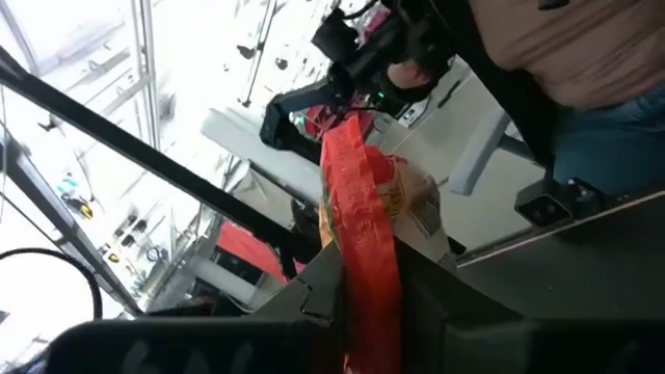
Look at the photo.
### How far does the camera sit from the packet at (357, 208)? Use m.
0.09

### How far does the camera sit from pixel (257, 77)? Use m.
3.61

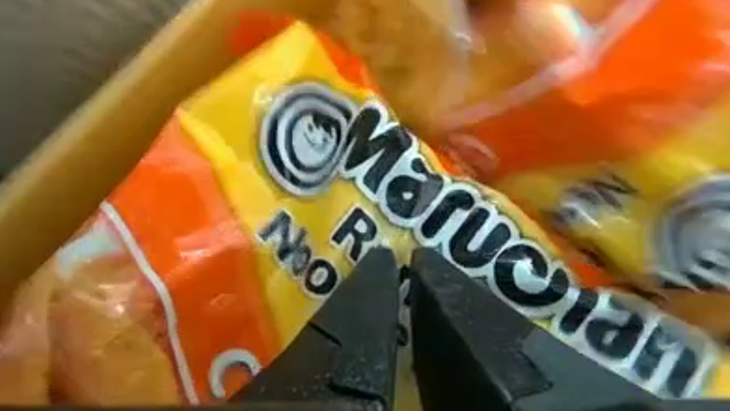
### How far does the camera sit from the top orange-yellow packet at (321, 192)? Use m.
0.12

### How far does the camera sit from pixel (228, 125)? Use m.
0.12

